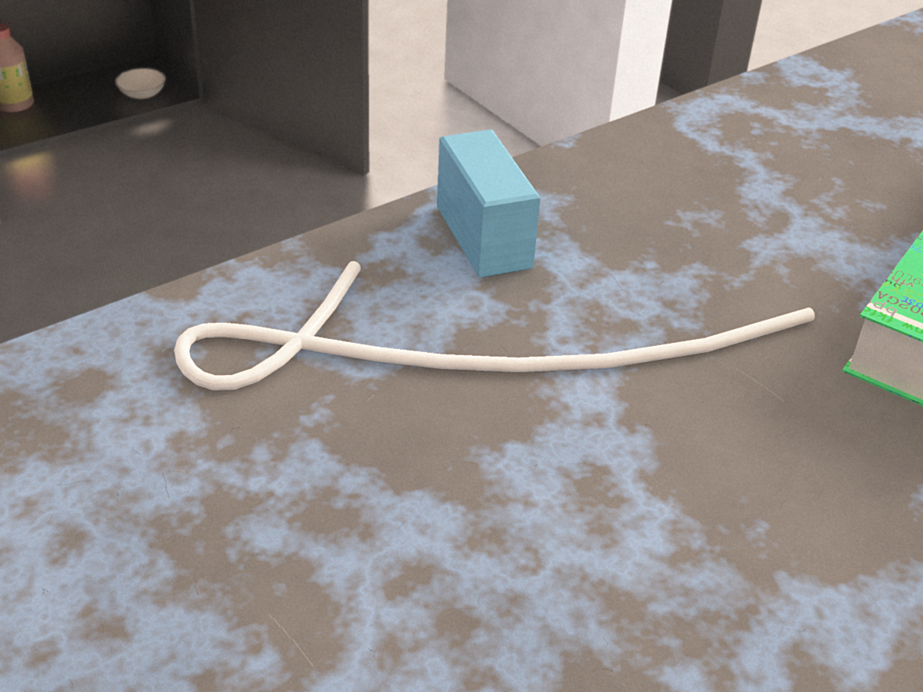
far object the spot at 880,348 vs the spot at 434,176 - The spot at 434,176.
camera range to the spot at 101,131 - 79.1 in.
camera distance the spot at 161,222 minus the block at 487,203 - 54.9 in.
